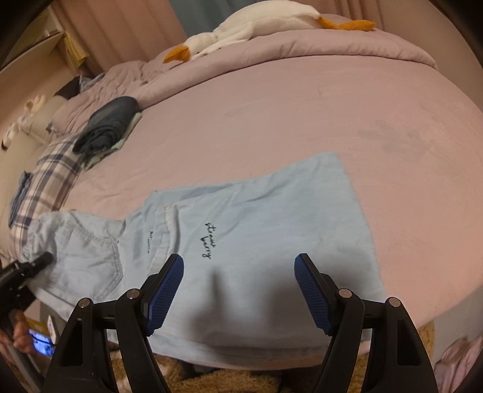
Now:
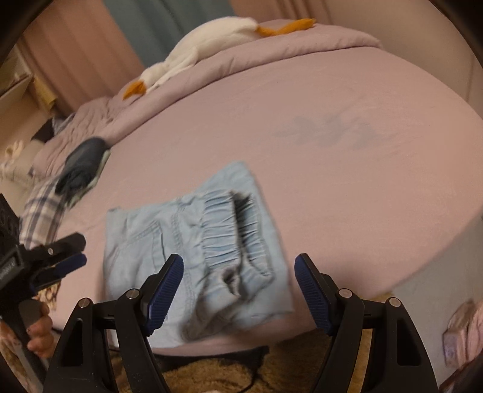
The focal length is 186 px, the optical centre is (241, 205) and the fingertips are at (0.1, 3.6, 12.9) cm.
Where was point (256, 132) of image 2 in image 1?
[337, 125]
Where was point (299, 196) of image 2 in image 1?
[394, 210]
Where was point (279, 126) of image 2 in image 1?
[362, 126]
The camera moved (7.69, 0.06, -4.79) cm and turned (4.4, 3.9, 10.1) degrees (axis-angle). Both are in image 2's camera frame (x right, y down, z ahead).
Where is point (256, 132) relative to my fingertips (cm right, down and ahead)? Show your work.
Same point in image 1: (337, 125)
Lens distortion: too large to triangulate
Depth by eye ≈ 28.2 cm
Right of the camera ≈ 2.4 cm
Down from the camera ≈ -11.8 cm
Offset = (right, down, depth) - fingertips = (2.4, -11.8, 28.2) - (0.1, 3.6, 12.9) = (2.3, -15.4, 15.3) cm
Would the fingertips close on that exact spot? no
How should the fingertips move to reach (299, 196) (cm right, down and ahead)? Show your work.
Same point in image 1: (394, 210)
Lens distortion: too large to triangulate
Depth by eye ≈ 19.5 cm
Right of the camera ≈ 6.3 cm
Down from the camera ≈ -1.0 cm
Offset = (right, down, depth) - fingertips = (6.3, -1.0, 19.5) - (0.1, 3.6, 12.9) = (6.2, -4.6, 6.6) cm
Would the fingertips close on that exact spot? no
